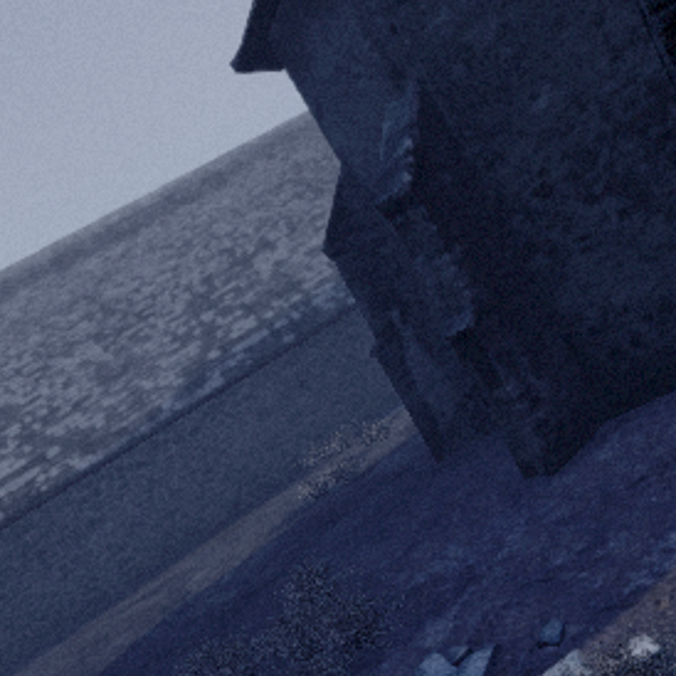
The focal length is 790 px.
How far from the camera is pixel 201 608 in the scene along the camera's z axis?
13550mm

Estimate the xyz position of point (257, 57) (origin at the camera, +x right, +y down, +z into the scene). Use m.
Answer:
(-1.23, -4.50, 13.42)

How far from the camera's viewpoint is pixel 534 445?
32.3 feet

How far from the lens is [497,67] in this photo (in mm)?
9863

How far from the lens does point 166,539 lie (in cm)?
1939

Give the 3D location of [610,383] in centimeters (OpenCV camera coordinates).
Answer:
(372, 64, 1036)

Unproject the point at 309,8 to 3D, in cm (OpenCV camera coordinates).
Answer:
(-32, -447, 1129)

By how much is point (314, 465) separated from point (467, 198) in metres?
10.7

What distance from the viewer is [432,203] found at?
32.4 ft

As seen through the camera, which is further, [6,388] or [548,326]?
[6,388]

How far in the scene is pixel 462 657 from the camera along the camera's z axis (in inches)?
271

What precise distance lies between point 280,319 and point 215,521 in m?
5.46

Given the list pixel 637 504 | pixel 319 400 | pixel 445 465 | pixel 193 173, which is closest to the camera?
pixel 637 504

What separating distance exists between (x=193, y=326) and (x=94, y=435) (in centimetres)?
391

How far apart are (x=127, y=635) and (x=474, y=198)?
10.3 metres

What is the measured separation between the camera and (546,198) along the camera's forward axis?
33.0ft

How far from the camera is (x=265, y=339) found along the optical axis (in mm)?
20741

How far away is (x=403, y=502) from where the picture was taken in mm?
12481

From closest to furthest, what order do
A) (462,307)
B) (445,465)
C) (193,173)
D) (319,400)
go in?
(462,307) → (445,465) → (319,400) → (193,173)

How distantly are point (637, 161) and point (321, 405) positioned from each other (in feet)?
41.0

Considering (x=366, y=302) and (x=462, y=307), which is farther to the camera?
(x=366, y=302)

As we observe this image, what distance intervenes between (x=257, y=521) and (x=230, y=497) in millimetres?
2706

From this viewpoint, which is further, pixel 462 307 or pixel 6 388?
pixel 6 388
